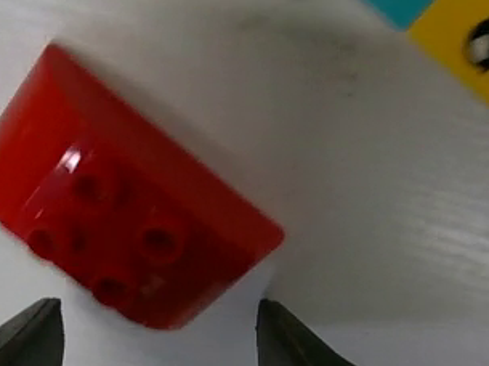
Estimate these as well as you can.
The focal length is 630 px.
For my lab report, what is the width of the red lego? -> The true width of the red lego is 34 millimeters.
Please tell me how long the red lego is. -> Along its longest axis, the red lego measures 55 millimeters.
Checking: how far is the red lego from my camera right now? -> From the lens, the red lego is about 117 millimeters away.
